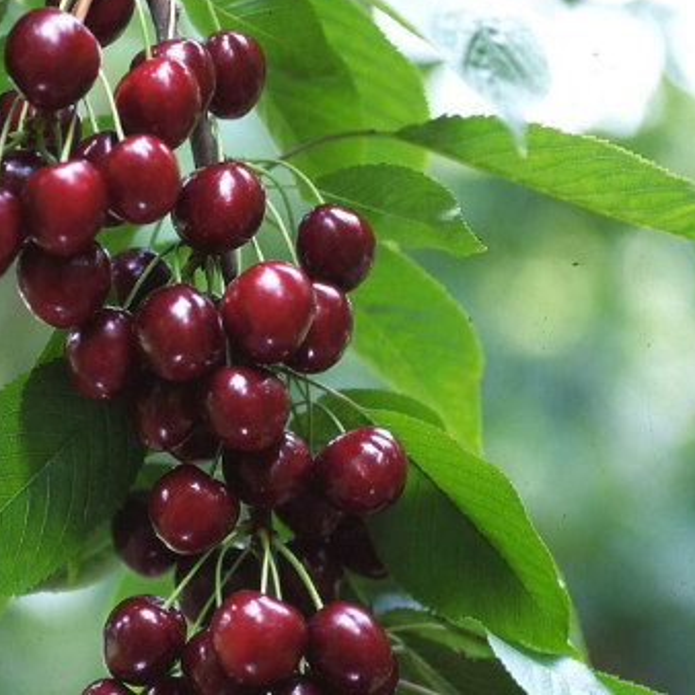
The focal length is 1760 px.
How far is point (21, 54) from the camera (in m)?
0.424
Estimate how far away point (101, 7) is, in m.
0.473
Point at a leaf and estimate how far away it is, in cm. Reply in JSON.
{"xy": [21, 488], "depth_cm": 47.5}
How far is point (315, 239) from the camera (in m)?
0.481
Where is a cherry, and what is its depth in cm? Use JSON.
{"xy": [52, 58], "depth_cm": 42.3}
